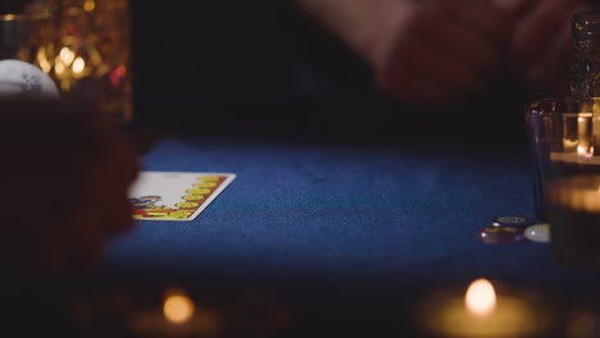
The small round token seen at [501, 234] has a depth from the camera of 106 cm.
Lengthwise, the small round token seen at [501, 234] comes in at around 3 cm.
